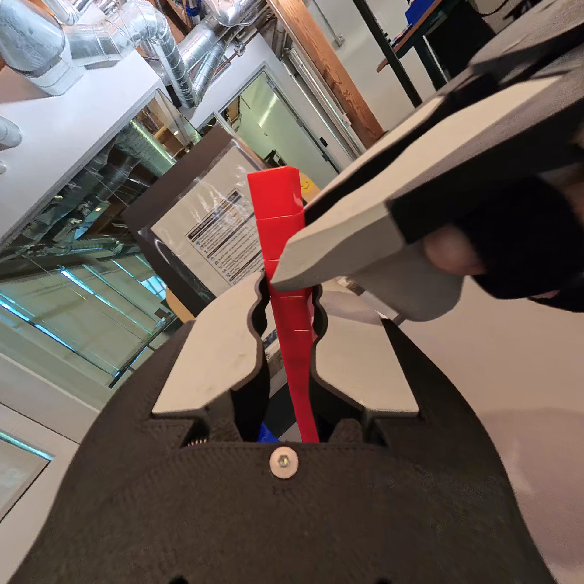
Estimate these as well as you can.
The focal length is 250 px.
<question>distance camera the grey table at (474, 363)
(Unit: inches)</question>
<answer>12.4 in</answer>
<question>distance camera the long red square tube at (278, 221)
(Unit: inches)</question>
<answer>4.3 in</answer>
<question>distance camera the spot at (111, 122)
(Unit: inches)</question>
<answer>84.4 in</answer>
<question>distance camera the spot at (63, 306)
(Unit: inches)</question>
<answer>155.2 in</answer>
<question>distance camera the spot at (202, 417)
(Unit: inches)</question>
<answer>2.4 in</answer>
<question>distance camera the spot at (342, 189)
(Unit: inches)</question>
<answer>4.5 in</answer>
